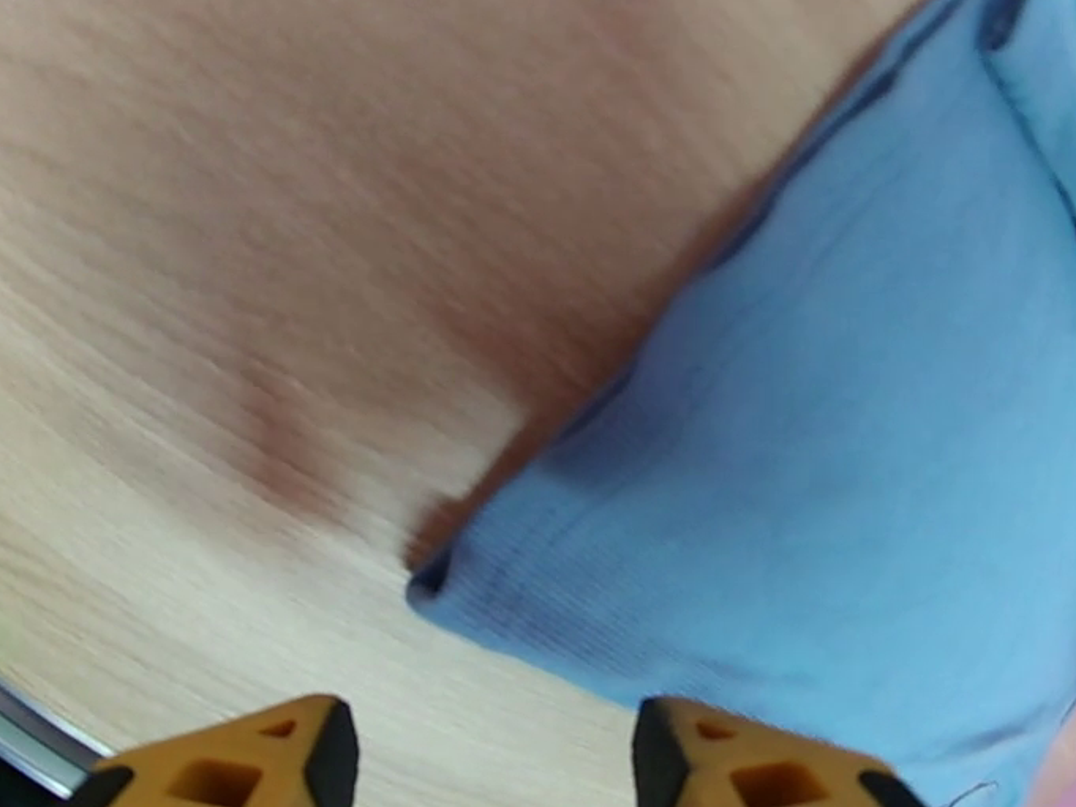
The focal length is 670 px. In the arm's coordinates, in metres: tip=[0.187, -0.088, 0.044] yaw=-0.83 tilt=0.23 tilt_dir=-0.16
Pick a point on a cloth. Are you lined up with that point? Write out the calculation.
Cloth: at (825, 518)
Going straight down, the gripper lands at: (462, 587)
Error right in the picture: about 0.083 m
Error up in the picture: about 0.005 m
Picture right, in the arm's axes = (cos(yaw), sin(yaw)) = (cos(-0.83), sin(-0.83)) = (0.675, -0.738)
Picture up, in the arm's axes = (-sin(yaw), cos(yaw)) = (0.738, 0.675)
Move = error right * picture right + error up * picture up = 0.083 * (0.675, -0.738) + 0.005 * (0.738, 0.675) = (0.060, -0.058) m
Target = tip + move = (0.187, -0.088) + (0.060, -0.058) = (0.247, -0.146) m
Distance to move = sqrt(0.060^2 + (-0.058)^2) = 0.083 m
Lined up (within 0.02 m)? 0.083 >= 0.02, so no
